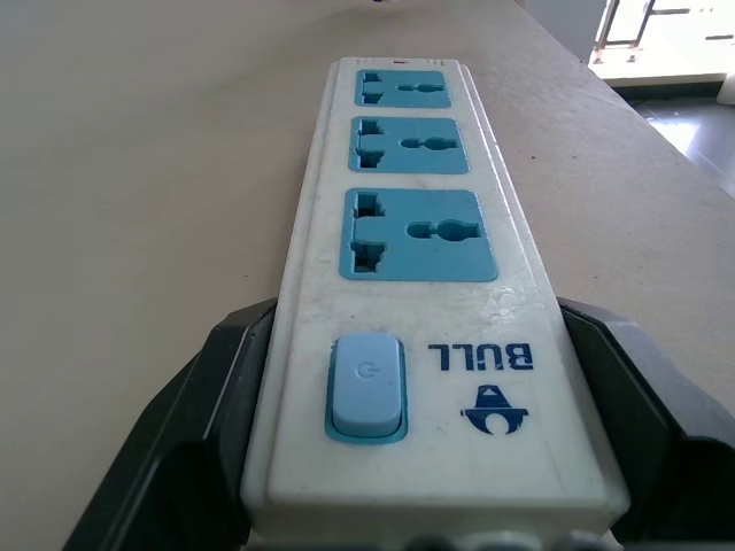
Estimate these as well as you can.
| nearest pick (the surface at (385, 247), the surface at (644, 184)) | surface at (385, 247) |
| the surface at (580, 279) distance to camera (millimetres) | 140 |
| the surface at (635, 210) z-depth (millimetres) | 165 |
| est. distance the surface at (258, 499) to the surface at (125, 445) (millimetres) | 19 |
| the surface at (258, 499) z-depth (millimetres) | 62 |
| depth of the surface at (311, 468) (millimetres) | 64 |
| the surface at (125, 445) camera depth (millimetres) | 61 |
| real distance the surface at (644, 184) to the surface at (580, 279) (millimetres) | 69 |
